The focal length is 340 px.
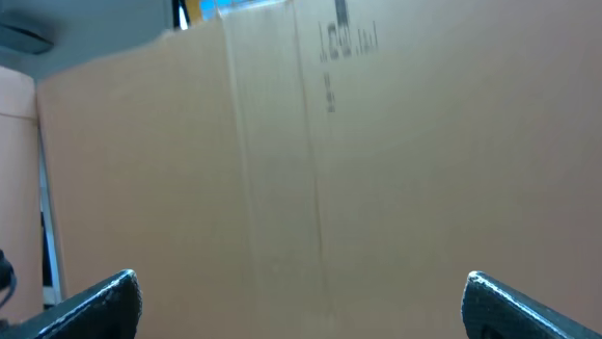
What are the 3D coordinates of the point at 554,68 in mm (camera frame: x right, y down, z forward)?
(403, -161, 528)

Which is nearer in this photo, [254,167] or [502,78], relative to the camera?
[502,78]

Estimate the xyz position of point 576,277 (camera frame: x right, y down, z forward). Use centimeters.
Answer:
(43.4, 16.9, 52.9)

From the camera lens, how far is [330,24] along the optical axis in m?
0.64

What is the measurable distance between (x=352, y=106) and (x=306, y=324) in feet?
1.42

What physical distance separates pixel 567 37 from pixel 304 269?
0.59m

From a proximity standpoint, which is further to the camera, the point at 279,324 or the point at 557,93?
the point at 279,324

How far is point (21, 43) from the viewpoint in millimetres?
3763

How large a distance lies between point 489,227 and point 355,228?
0.739 ft

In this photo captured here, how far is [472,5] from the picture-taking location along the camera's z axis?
0.56m

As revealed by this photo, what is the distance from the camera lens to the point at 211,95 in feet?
2.35

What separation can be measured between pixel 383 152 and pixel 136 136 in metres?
0.56

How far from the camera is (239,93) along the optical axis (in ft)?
2.29

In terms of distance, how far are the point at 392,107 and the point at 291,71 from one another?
21.0cm

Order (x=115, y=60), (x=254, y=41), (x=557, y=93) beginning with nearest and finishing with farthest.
1. (x=557, y=93)
2. (x=254, y=41)
3. (x=115, y=60)

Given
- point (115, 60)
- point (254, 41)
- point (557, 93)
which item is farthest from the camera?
point (115, 60)

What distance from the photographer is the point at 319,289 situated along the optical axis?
658 millimetres

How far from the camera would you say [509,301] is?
0.08 m

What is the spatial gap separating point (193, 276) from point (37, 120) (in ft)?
2.26

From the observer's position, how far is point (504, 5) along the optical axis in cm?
54.6

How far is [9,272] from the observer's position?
50.4 centimetres

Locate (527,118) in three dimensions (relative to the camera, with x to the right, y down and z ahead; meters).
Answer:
(0.368, -0.083, 0.542)

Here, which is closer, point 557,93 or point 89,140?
point 557,93
